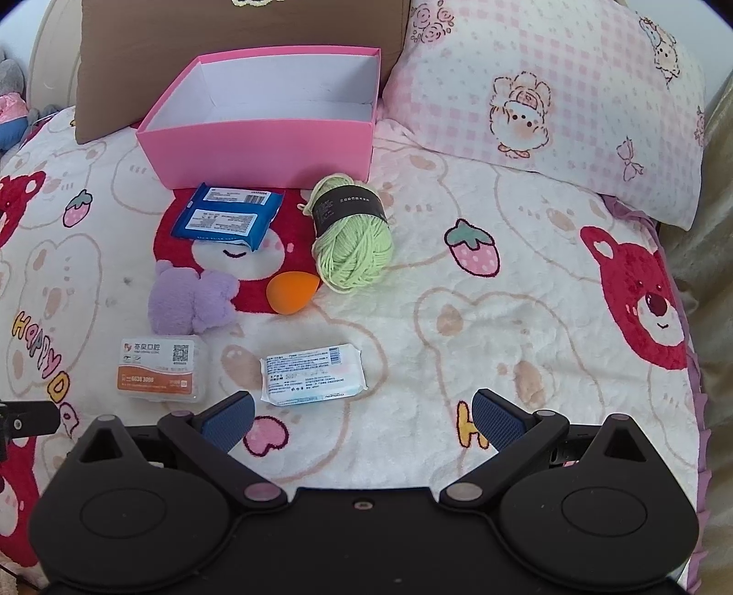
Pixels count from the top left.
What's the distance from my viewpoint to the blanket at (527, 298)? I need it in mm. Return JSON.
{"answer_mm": 343}
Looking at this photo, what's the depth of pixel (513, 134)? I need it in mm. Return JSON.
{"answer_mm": 383}
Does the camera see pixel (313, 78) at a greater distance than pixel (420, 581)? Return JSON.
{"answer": true}
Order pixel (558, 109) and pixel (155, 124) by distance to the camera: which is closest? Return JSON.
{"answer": "pixel (155, 124)"}
